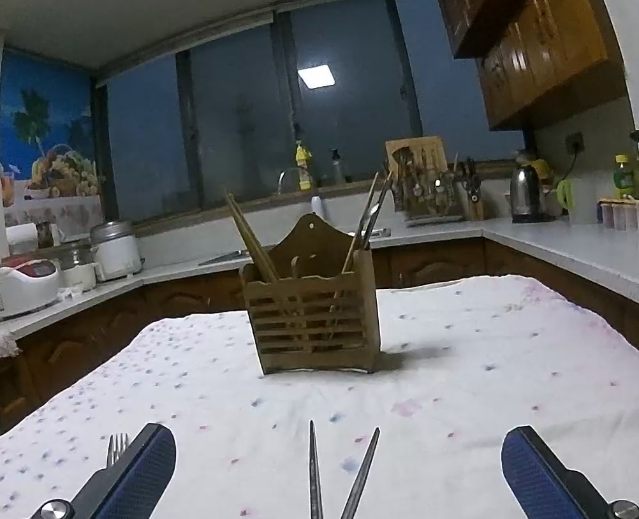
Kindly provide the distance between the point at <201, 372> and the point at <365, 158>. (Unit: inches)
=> Roughly 71.2 in
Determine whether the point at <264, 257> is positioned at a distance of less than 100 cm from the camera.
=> Yes
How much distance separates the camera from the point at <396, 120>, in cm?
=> Roughly 207.9 cm
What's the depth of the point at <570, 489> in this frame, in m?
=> Roughly 0.062 m
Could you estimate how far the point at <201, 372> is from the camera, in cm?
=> Roughly 51.0 cm
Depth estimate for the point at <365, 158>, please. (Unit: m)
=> Roughly 2.118 m
